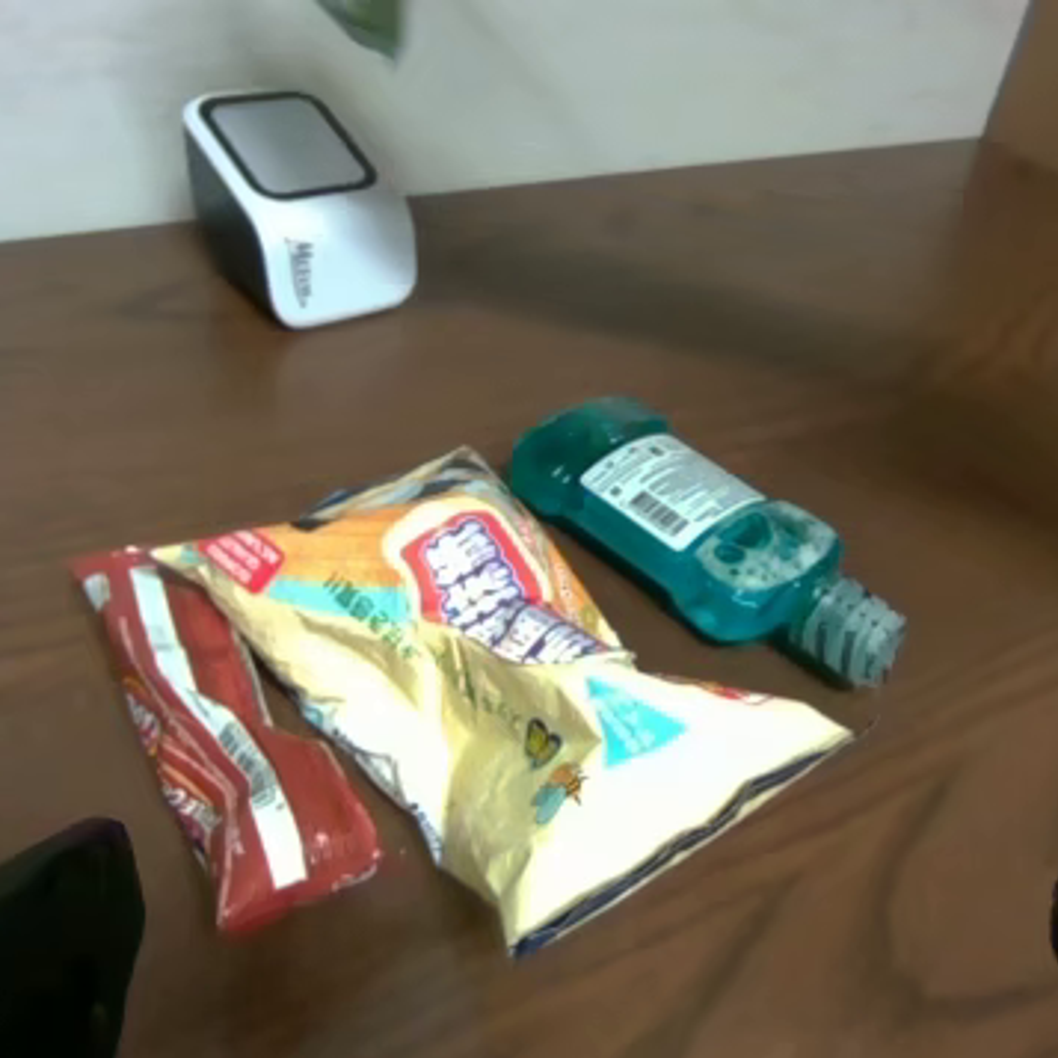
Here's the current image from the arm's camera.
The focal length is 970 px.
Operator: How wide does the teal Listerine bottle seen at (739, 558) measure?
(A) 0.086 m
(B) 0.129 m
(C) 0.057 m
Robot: (C) 0.057 m
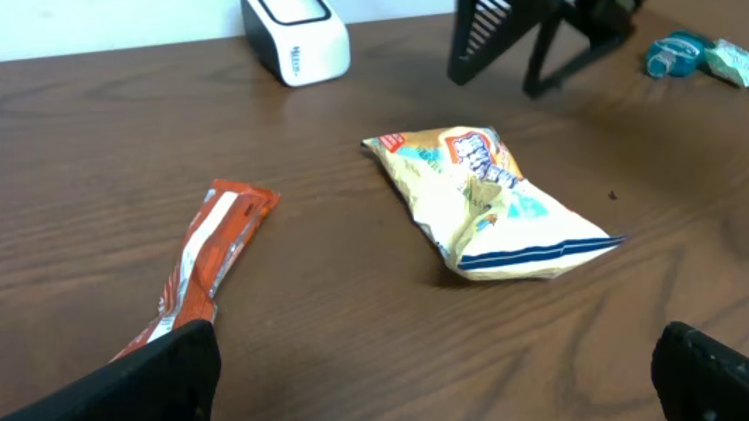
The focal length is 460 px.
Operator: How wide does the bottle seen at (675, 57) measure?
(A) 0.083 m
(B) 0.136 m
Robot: (A) 0.083 m
